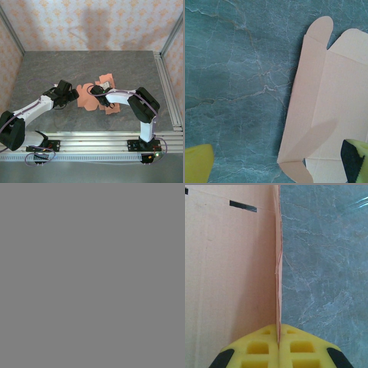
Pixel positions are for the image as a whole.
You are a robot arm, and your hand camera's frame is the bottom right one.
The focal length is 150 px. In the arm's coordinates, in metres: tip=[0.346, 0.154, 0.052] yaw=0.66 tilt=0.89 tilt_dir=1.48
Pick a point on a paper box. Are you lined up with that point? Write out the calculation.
Paper box: at (212, 272)
Where the gripper would land if lowered vertically: (248, 323)
Gap right in the image ≈ -0.031 m
Gap up in the image ≈ 0.038 m
Image right, in the arm's axes = (cos(yaw), sin(yaw)) = (cos(0.66), sin(0.66)) = (0.790, 0.613)
Image up, in the arm's axes = (-sin(yaw), cos(yaw)) = (-0.613, 0.790)
Move = gap right × image right + gap up × image up = -0.031 × (0.790, 0.613) + 0.038 × (-0.613, 0.790) = (-0.048, 0.011) m
New position = tip + move = (0.346, 0.154) + (-0.048, 0.011) = (0.298, 0.165) m
Distance to move = √((-0.048)² + 0.011²) = 0.049 m
Lined up (within 0.02 m)? 0.049 ≥ 0.02, so no
